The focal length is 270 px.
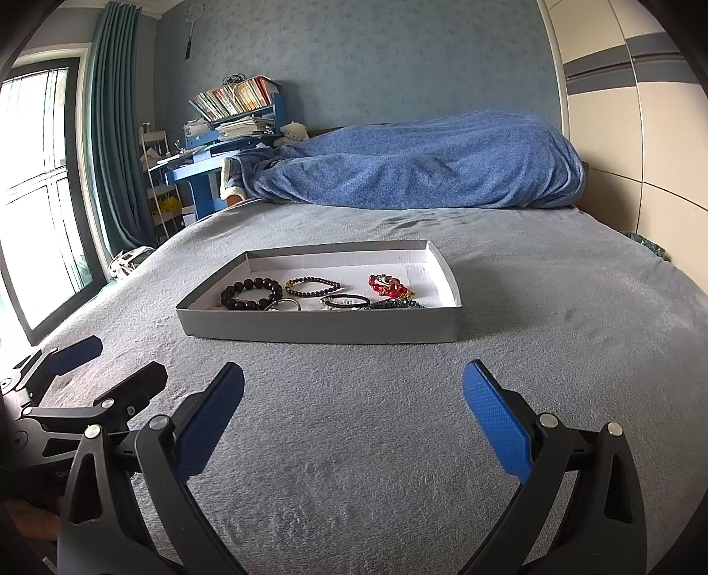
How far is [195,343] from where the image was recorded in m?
0.262

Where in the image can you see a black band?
(344, 301)

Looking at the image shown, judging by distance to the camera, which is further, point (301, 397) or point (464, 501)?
point (301, 397)

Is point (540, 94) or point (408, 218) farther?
point (540, 94)

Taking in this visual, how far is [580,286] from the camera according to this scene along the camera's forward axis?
0.283 m

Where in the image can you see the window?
(36, 185)

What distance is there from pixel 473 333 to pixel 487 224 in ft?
1.460

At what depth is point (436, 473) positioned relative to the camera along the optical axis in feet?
0.417

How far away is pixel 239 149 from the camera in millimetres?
1234

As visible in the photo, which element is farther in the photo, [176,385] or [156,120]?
[156,120]

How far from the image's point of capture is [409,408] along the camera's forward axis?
175 mm

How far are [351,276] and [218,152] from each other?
1396 millimetres

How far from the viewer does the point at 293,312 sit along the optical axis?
232 mm

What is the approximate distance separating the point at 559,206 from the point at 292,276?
0.918 m

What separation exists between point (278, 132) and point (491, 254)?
1545 mm

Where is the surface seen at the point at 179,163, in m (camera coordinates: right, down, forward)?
(-1.074, -0.795, 1.330)

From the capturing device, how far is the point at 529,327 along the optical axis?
0.757 ft

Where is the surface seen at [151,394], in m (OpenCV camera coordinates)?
(-0.109, 0.057, 0.112)

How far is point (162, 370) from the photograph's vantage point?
12.5cm
